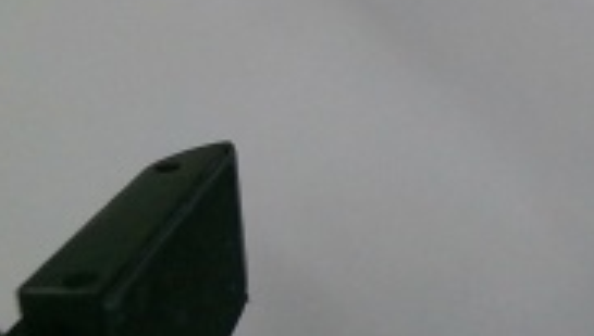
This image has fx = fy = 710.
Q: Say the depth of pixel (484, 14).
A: 21.0 cm.
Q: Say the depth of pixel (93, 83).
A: 18.6 cm.
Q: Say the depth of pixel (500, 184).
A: 16.9 cm.
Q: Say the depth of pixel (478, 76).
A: 19.2 cm.
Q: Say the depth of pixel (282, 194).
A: 16.6 cm.
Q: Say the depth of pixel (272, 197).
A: 16.5 cm.
